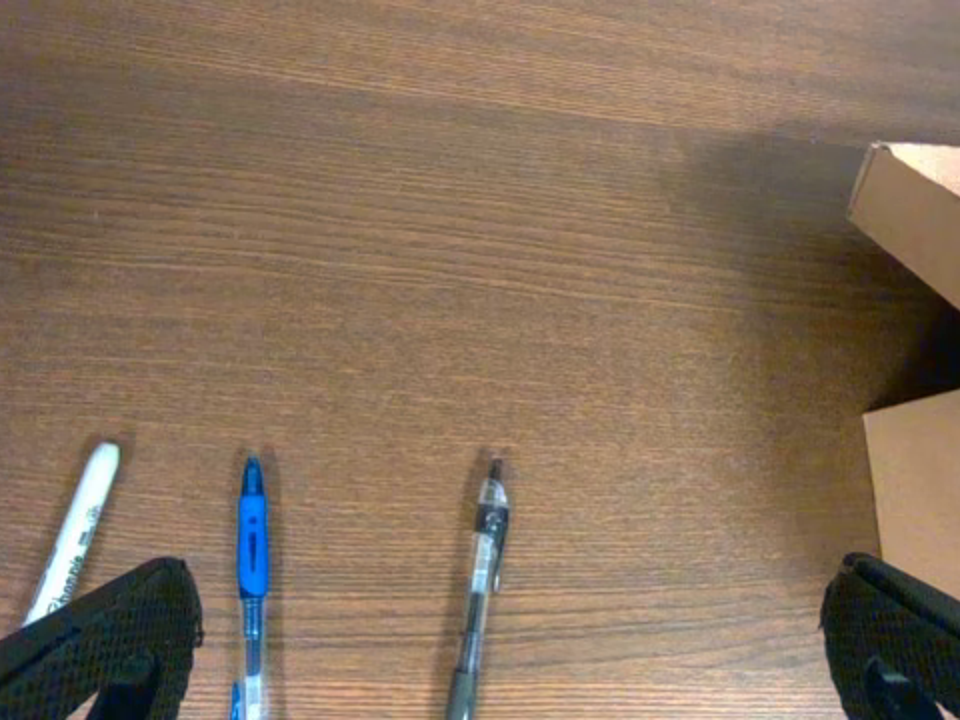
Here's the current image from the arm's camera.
Pushed sideways the short way to the frame's border, which border does the blue pen located at [255, 543] hit, left or right?
Answer:
left
If objects are stored in an array ordered by image column, with index 0 at the left, which gets index 0: the blue pen located at [255, 543] or the white marker located at [61, 583]?
Answer:
the white marker
To move the dark pen located at [495, 509] onto the spot of the white marker located at [61, 583] by the shortest path, which way does it go in the image, left or right?
Answer:
left
